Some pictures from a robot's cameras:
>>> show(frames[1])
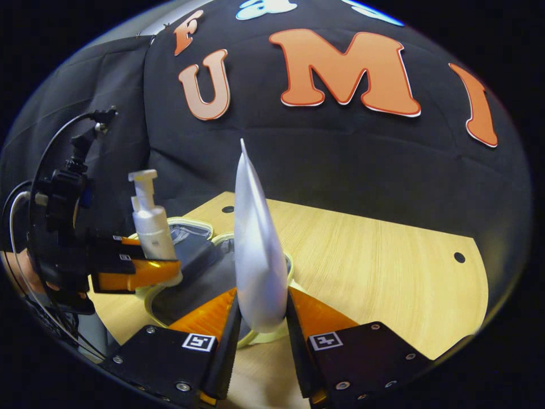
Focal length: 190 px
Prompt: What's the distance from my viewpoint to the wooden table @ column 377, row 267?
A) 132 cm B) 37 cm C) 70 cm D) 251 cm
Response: B

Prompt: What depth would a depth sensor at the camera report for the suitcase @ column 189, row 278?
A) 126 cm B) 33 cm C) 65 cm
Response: B

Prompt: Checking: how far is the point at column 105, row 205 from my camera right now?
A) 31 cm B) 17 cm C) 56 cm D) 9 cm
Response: C

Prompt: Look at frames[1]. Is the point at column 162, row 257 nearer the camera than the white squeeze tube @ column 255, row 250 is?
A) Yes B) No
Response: B

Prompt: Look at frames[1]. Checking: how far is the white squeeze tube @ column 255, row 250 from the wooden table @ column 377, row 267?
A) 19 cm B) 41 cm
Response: B

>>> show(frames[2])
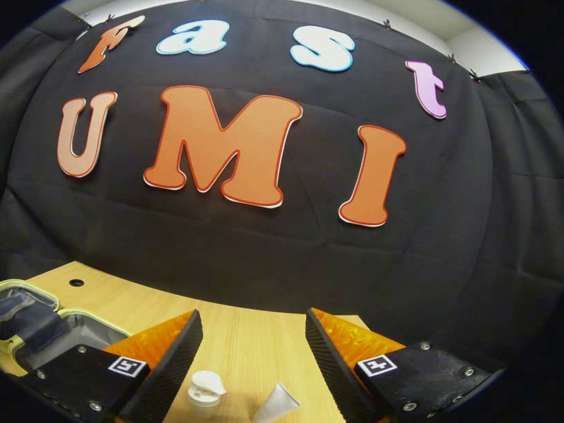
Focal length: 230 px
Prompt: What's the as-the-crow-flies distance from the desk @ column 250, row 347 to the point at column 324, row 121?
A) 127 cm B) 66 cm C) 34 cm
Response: B

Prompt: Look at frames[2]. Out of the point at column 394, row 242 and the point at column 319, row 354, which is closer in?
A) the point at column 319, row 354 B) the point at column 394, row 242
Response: A

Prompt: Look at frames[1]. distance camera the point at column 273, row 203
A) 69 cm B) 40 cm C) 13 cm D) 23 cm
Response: A

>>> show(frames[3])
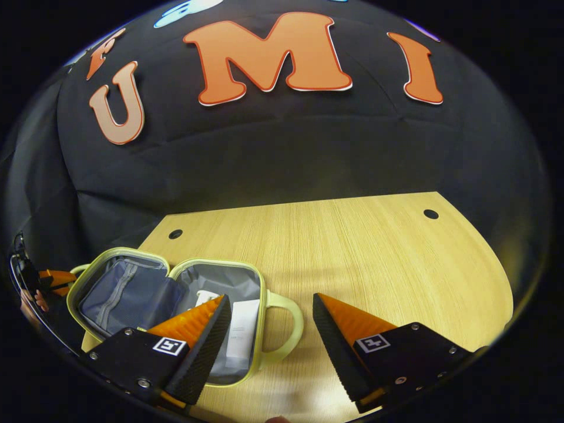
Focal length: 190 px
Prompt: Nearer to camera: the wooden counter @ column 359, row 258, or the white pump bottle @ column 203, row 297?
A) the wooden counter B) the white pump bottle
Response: B

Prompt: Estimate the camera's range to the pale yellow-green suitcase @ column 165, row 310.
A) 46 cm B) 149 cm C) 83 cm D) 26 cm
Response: D

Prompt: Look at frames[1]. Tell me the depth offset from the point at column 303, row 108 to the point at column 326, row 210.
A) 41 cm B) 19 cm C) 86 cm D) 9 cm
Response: B

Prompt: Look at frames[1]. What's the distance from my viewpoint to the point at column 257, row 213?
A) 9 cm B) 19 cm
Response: A

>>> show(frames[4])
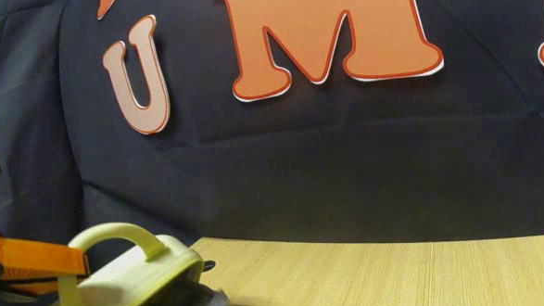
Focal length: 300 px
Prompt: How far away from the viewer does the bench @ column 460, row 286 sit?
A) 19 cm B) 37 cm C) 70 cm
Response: B

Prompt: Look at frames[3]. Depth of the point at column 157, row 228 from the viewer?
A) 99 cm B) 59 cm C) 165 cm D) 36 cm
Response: B

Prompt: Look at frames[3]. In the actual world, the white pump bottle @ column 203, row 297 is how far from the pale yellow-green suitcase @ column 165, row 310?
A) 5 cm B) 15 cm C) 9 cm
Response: C

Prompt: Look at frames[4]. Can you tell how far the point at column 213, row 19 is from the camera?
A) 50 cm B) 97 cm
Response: A

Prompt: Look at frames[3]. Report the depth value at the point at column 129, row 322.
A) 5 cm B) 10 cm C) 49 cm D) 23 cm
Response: D

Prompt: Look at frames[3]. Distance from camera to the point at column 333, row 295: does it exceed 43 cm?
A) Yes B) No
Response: B

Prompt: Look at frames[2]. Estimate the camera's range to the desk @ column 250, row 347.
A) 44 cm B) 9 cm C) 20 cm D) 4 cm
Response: A

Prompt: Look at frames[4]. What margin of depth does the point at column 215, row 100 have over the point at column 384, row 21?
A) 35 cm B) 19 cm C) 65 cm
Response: B

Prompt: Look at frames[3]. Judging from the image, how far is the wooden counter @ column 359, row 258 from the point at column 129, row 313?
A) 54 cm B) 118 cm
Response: A

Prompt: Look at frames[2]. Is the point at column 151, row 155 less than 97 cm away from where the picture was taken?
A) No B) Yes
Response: B

